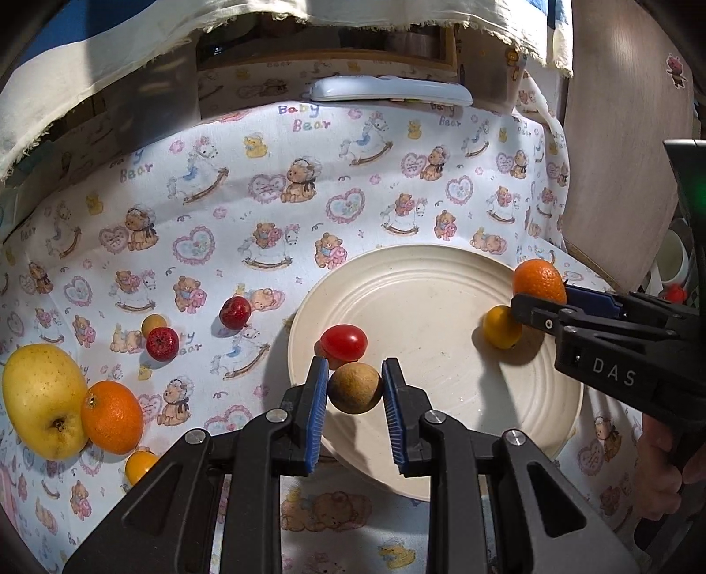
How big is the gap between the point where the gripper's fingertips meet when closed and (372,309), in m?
0.073

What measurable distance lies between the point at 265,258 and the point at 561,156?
15.40 inches

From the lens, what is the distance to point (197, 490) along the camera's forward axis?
43 mm

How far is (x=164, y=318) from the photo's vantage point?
0.188 metres

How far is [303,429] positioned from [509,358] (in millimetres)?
156

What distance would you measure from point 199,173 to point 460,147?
23.5 centimetres

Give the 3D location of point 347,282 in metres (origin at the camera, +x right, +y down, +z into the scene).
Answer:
(-0.003, -0.009, 0.204)

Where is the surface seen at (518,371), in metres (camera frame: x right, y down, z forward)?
(0.114, 0.053, 0.155)

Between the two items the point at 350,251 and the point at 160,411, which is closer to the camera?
the point at 160,411

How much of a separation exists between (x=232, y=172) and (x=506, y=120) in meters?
0.290

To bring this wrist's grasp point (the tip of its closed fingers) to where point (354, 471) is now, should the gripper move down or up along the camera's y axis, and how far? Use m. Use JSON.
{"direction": "down", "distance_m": 0.041}

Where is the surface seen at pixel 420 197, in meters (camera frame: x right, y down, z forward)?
(0.068, -0.096, 0.250)

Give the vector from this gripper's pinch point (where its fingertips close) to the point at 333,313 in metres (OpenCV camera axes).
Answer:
(-0.012, -0.021, 0.058)

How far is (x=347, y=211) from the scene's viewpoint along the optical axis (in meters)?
0.230

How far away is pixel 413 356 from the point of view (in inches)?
6.65

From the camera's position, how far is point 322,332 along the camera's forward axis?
0.582 ft

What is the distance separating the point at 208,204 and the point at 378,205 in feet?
0.478

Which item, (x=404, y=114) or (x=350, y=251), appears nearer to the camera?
(x=404, y=114)

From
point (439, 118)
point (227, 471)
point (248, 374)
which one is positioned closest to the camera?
point (227, 471)

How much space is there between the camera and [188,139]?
0.137 m

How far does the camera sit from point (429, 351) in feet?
0.562

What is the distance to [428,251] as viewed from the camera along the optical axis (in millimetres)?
223

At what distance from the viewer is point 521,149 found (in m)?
0.246

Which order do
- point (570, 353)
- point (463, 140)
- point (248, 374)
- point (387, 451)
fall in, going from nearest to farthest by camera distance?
point (570, 353) < point (387, 451) < point (248, 374) < point (463, 140)

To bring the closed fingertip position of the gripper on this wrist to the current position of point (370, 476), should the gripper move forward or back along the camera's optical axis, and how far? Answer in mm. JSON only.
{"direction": "back", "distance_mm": 34}

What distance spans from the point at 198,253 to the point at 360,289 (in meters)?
0.134
